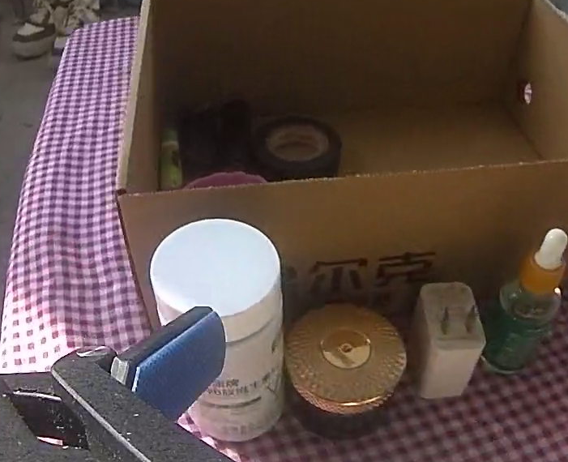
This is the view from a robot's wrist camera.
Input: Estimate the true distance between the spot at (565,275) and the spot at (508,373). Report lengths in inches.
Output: Approximately 3.1 inches.
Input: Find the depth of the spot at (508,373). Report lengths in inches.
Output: Approximately 11.8 inches.
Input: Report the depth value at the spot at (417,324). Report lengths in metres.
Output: Approximately 0.296 metres.
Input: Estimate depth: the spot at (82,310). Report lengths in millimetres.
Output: Approximately 325 millimetres.
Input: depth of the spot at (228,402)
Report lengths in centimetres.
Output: Approximately 25.2 centimetres.
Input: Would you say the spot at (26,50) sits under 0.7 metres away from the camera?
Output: No.
